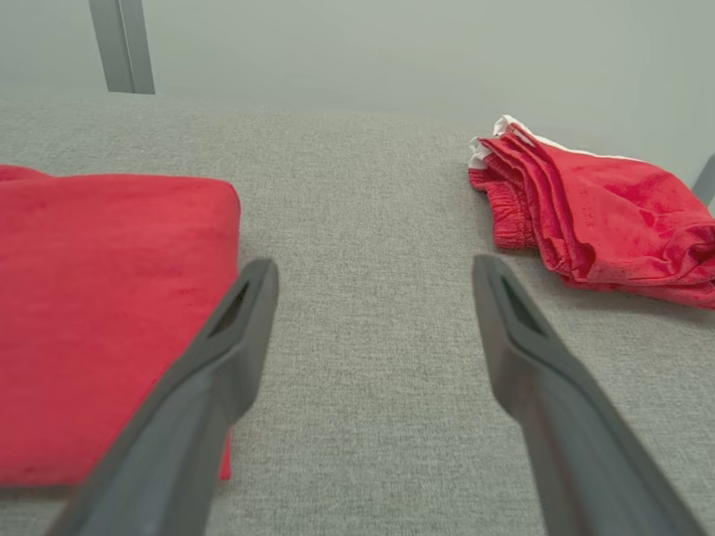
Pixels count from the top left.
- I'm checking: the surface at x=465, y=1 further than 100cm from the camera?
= No.
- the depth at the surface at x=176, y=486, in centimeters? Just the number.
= 6.4
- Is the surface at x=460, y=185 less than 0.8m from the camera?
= Yes.
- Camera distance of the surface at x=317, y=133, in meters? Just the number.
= 0.403
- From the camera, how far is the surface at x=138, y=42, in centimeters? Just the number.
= 68.7
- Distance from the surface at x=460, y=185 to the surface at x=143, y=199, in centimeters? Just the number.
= 22.2
